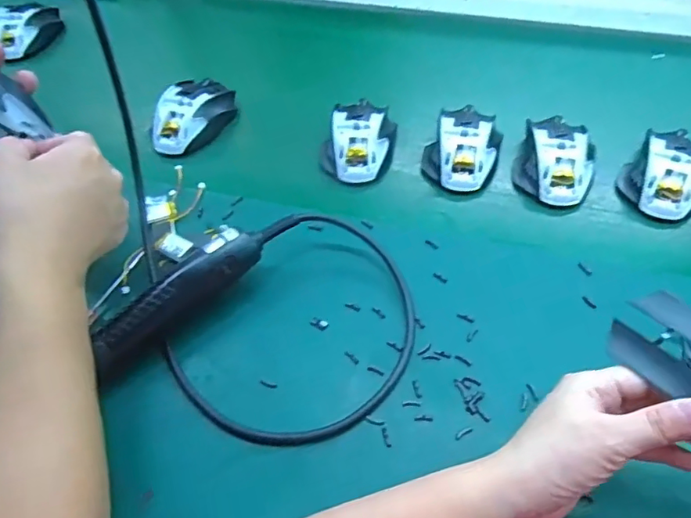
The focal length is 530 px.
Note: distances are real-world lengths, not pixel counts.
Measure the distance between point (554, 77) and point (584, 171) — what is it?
0.28m

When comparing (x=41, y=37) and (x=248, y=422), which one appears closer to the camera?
(x=248, y=422)

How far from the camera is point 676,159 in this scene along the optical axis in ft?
1.60

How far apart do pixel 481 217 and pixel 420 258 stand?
0.08 meters

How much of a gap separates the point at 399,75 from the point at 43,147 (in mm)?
469

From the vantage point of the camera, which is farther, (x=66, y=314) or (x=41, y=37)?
(x=41, y=37)

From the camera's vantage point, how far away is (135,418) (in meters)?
0.37

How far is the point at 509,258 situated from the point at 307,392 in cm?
20.9

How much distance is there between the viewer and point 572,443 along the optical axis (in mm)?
269

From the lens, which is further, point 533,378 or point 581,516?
point 533,378

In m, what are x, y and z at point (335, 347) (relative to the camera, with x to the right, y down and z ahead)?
(-0.008, 0.070, 0.418)

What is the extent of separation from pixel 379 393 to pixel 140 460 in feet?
0.56

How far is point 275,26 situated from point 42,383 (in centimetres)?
60.8

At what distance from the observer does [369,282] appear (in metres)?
0.45

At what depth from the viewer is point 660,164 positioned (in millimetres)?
489

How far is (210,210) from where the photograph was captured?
1.694 feet

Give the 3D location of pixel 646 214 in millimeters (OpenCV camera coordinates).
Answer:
(280, -42, 488)

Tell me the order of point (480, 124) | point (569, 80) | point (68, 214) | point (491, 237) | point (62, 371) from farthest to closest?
point (569, 80)
point (480, 124)
point (491, 237)
point (68, 214)
point (62, 371)

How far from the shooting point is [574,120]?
2.417ft

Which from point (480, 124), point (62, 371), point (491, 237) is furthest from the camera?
point (480, 124)

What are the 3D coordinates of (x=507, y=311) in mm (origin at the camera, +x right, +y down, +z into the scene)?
(132, 42, 427)

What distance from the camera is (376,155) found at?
0.53 m

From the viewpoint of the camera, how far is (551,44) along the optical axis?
2.285ft
